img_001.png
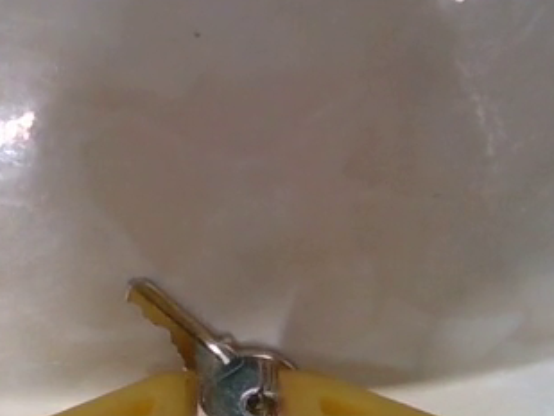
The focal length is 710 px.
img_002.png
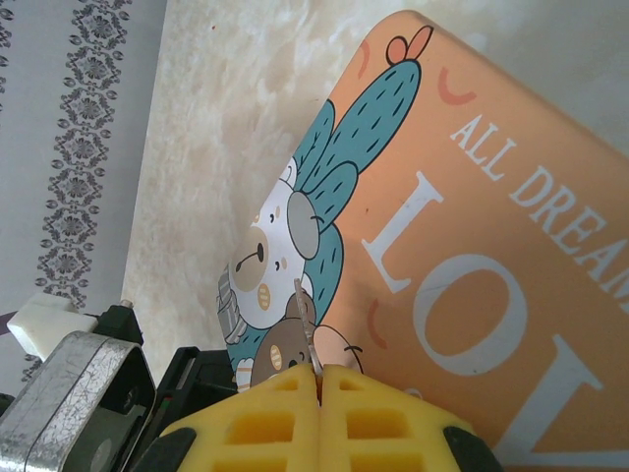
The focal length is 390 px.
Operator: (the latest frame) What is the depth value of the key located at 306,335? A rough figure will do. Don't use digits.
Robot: one hundred five millimetres
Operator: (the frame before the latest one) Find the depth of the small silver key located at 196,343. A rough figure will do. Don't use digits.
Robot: ninety-one millimetres
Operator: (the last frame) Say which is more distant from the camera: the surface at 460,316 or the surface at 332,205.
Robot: the surface at 332,205
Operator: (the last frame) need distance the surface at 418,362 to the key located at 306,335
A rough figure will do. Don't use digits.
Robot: thirty-three millimetres
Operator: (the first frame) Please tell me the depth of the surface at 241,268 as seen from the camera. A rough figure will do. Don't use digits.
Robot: eighty-five millimetres
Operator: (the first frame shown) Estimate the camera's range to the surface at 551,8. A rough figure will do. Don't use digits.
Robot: sixty-seven millimetres
